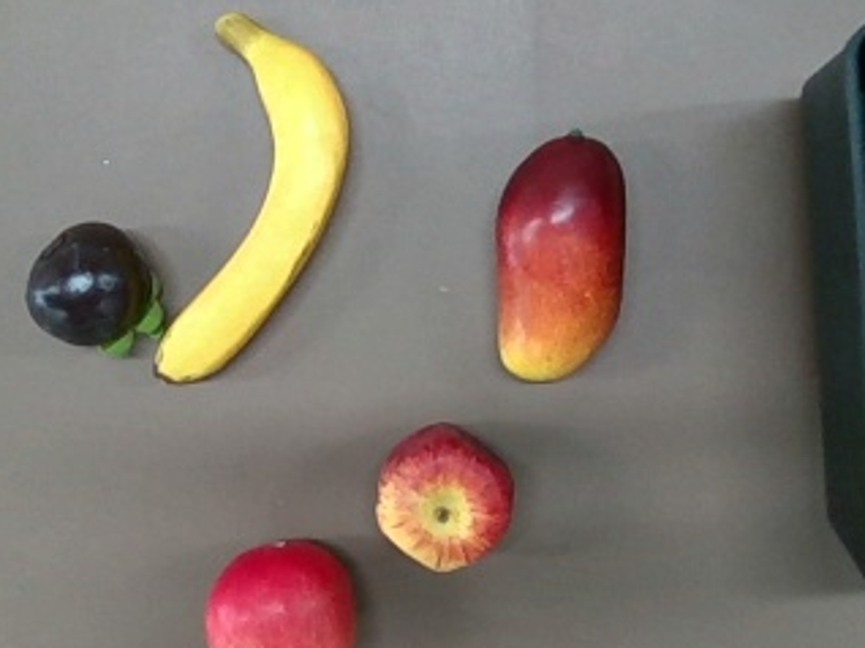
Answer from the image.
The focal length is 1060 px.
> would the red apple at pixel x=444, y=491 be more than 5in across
no
